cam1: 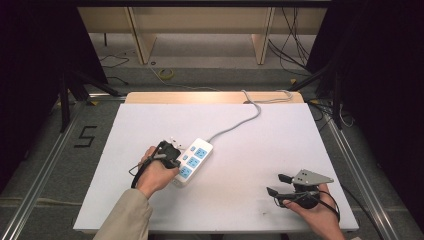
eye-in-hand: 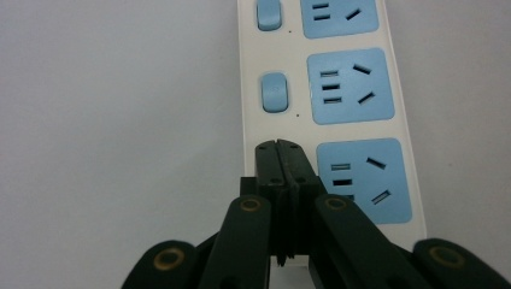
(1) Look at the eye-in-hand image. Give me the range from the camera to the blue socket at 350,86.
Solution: 4.6 inches.
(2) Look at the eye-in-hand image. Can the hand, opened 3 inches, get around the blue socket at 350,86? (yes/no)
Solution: Yes.
